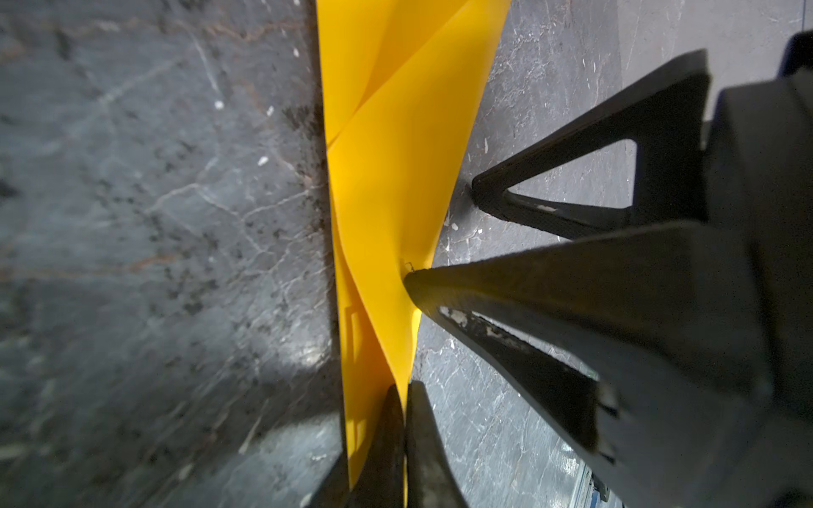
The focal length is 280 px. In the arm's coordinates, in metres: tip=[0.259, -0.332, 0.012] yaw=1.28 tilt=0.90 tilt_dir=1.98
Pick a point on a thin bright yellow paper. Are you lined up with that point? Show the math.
Thin bright yellow paper: pixel (387, 176)
Spot straight below the gripper: (393, 399)
Offset right in the image: about -0.007 m
Offset up in the image: about 0.070 m
Image right, in the arm's axes = (cos(yaw), sin(yaw)) = (cos(1.28), sin(1.28)) = (0.287, 0.958)
Image up, in the arm's axes = (-sin(yaw), cos(yaw)) = (-0.958, 0.287)
Move = offset right * image right + offset up * image up = -0.007 * (0.287, 0.958) + 0.070 * (-0.958, 0.287) = (-0.069, 0.013) m
Goal = tip + move = (0.259, -0.332) + (-0.069, 0.013) = (0.190, -0.319) m
Distance to move = sqrt((-0.069)^2 + 0.013^2) = 0.070 m
Lined up (within 0.02 m)? 0.070 >= 0.02, so no
